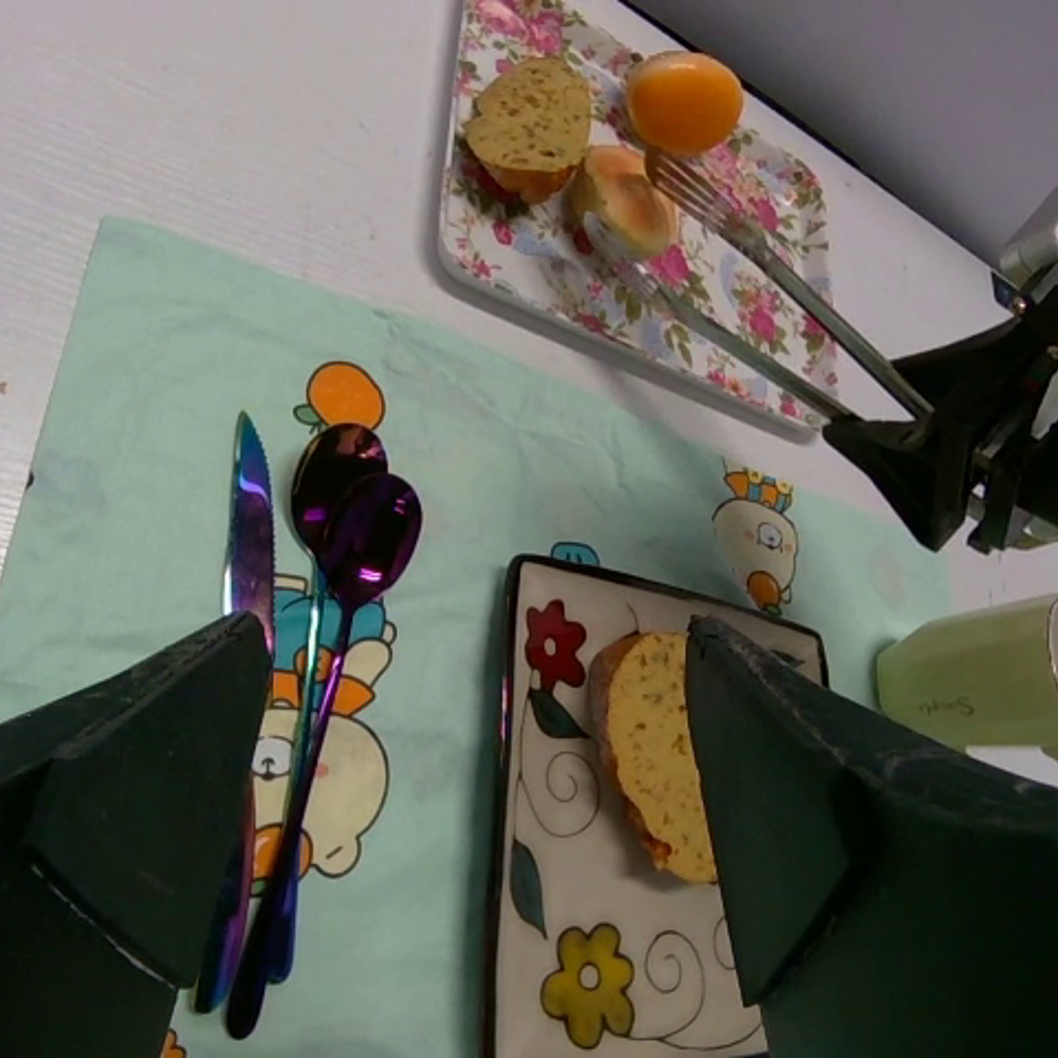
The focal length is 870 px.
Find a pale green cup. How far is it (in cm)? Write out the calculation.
Position in the image: (992, 684)
Opposite edges: (983, 746), (1033, 598)
Apparent size = √((1033 − 983)² + (746 − 598)²) = 156 px
Physical size ≈ 8.7 cm
Distance = focal length × physical size / apparent size = 870 × 8.7 / 156 = 48.5 cm
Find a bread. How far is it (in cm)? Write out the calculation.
Position in the image: (666, 750)
Opposite edges: (637, 637), (667, 871)
Apparent size = √((667 − 637)² + (871 − 637)²) = 236 px
Physical size ≈ 10.1 cm
Distance = focal length × physical size / apparent size = 870 × 10.1 / 236 = 37.2 cm
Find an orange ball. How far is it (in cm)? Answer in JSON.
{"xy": [682, 100], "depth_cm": 50.5}
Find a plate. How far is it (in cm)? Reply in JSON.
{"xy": [543, 926], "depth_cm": 35.2}
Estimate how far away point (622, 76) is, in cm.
53.5
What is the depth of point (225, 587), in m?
0.33
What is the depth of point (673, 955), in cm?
38.5
